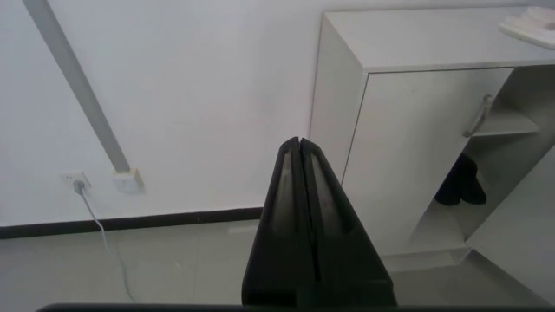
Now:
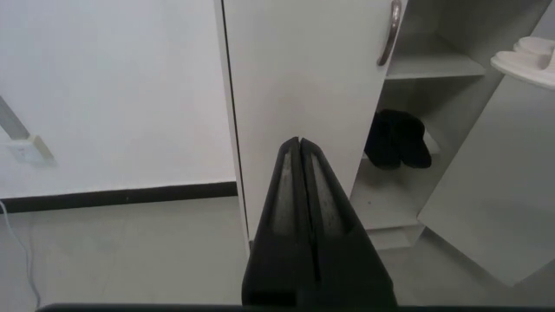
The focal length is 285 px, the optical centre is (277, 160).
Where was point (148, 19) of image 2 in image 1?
[252, 79]
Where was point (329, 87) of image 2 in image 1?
[425, 153]
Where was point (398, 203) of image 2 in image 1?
[446, 227]
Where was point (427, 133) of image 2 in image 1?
[480, 172]
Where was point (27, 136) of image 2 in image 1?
[128, 170]
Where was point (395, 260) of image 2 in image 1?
[441, 277]
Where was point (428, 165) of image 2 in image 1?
[484, 202]
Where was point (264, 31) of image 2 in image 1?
[391, 121]
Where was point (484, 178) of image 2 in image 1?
[535, 217]
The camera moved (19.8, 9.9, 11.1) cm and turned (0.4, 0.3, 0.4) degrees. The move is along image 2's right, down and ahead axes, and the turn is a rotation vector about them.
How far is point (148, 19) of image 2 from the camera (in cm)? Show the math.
Same point in image 1: (252, 79)
Lens distortion: small
Without the rotation = (252, 79) rotated by (-0.4, -0.3, -0.4) degrees = (250, 81)
Parallax in x = 250 − 148 = 102 px
Pixels from centre = 250 − 277 = -27 px
Depth = (focal length × move right − pixels from centre × move ahead) ÷ parallax = (285 × 19.8 − (-27) × 11.1) ÷ 102 = (5643 − (-299.7)) ÷ 102 = 5942.7 ÷ 102 = 58.3 cm
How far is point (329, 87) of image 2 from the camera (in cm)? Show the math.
Same point in image 1: (425, 153)
Lens distortion: small
Without the rotation = (425, 153) rotated by (-0.4, -0.3, -0.4) degrees = (423, 154)
Parallax in x = 423 − 329 = 94 px
Pixels from centre = 423 − 277 = 146 px
Depth = (focal length × move right − pixels from centre × move ahead) ÷ parallax = (285 × 19.8 − 146 × 11.1) ÷ 94 = (5643 − 1620.6) ÷ 94 = 4022.4 ÷ 94 = 42.8 cm
